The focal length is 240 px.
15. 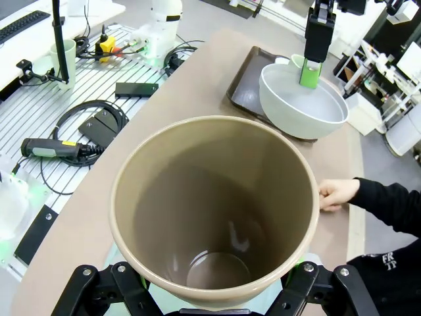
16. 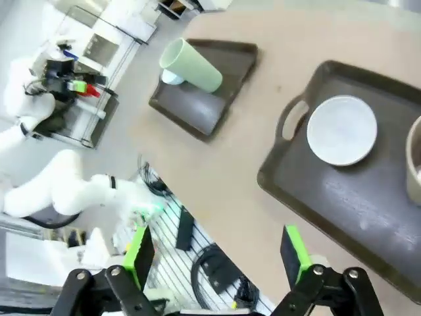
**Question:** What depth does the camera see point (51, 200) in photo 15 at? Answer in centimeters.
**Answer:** roughly 48.8 centimetres

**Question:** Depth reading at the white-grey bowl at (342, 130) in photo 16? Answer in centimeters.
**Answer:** roughly 34.2 centimetres

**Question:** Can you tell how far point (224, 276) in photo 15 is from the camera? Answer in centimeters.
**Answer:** roughly 16.9 centimetres

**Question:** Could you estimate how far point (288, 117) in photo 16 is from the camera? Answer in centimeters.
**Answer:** roughly 44.9 centimetres

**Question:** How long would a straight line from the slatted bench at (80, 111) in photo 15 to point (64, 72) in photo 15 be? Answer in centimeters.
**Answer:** roughly 13.8 centimetres

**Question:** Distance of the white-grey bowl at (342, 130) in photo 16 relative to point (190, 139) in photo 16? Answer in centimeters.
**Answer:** roughly 40.3 centimetres

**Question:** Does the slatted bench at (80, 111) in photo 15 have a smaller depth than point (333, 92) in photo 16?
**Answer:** no

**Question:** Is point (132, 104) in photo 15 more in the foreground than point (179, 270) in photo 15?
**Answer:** no

